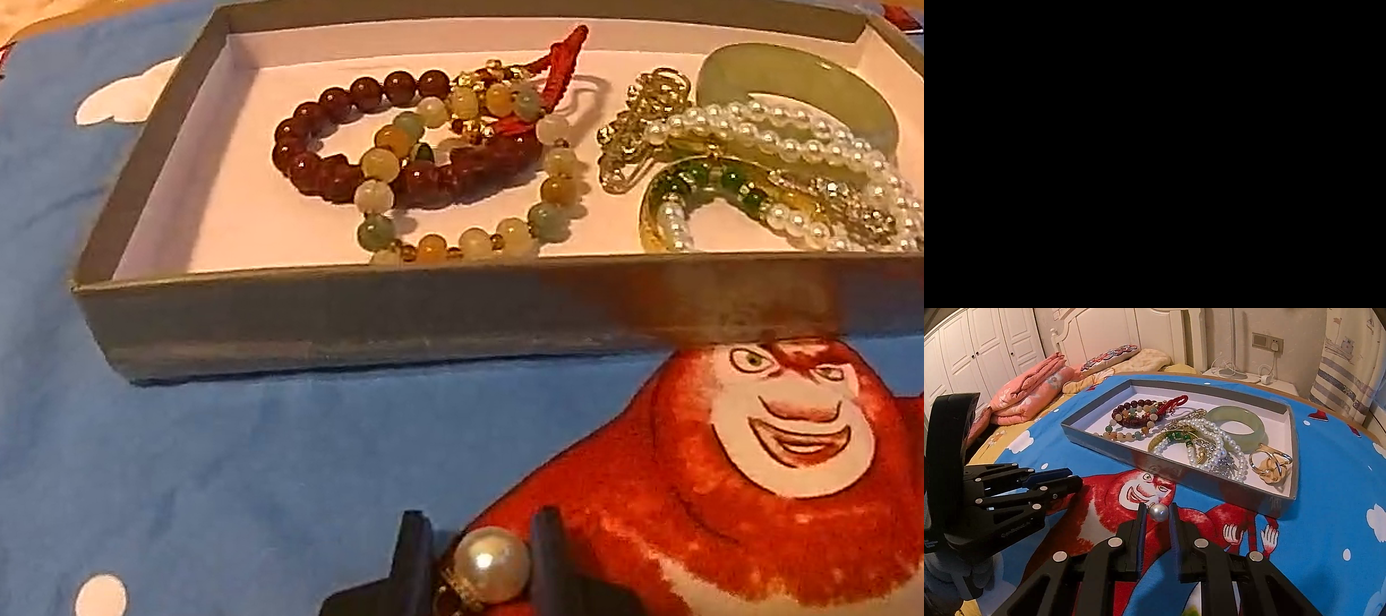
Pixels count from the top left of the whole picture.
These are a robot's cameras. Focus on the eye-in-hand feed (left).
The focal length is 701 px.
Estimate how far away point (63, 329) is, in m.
0.17
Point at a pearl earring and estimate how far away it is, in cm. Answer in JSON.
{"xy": [491, 567], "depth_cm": 11.9}
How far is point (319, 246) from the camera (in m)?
0.18
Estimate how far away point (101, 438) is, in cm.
14.6
